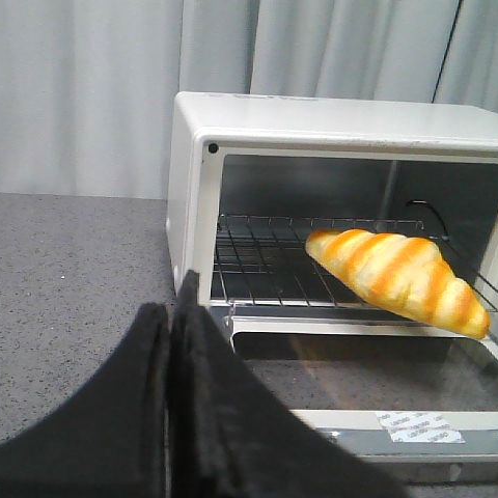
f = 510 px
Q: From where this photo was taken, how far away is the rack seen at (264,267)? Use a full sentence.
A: The range from the camera to the rack seen at (264,267) is 0.601 meters.
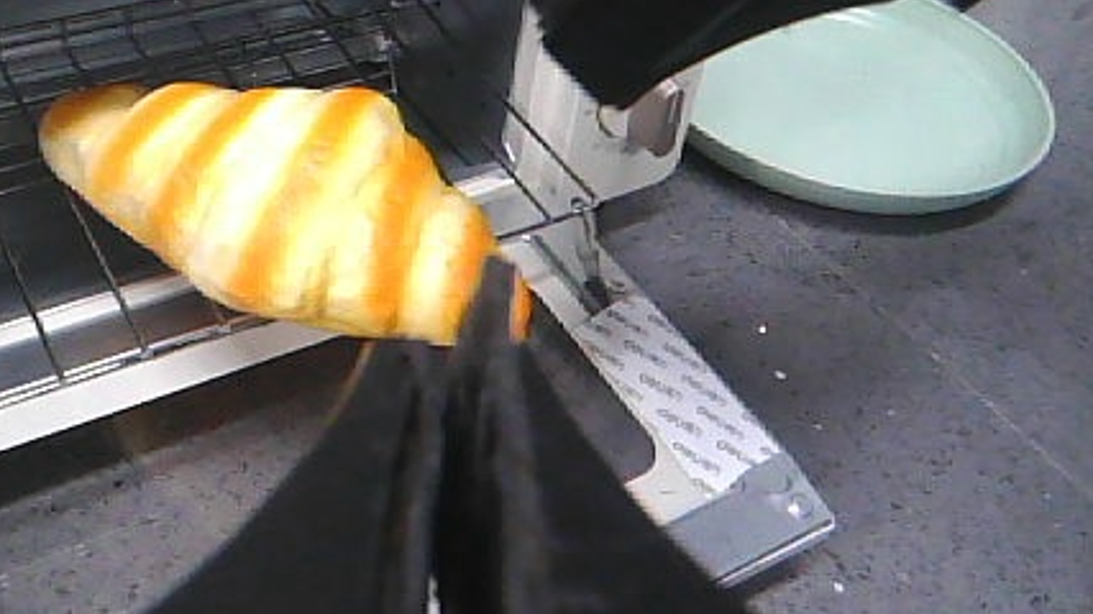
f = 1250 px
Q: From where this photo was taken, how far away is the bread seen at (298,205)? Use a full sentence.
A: The range from the camera to the bread seen at (298,205) is 0.346 meters.
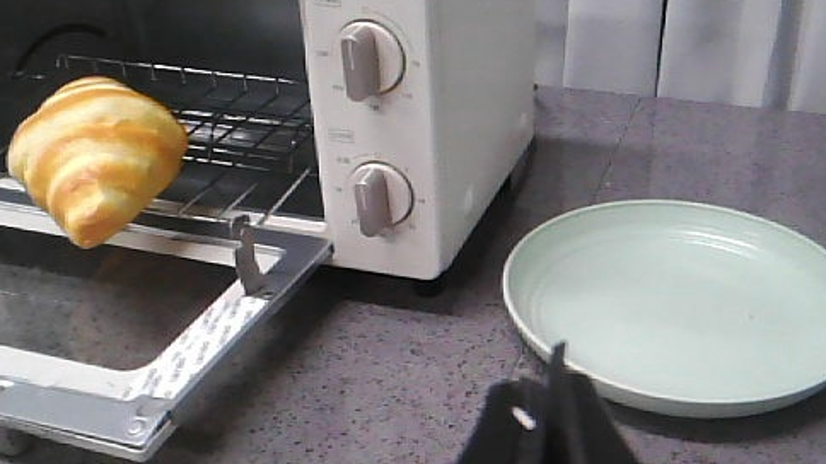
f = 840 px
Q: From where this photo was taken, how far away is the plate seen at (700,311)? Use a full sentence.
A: The range from the camera to the plate seen at (700,311) is 0.480 meters.
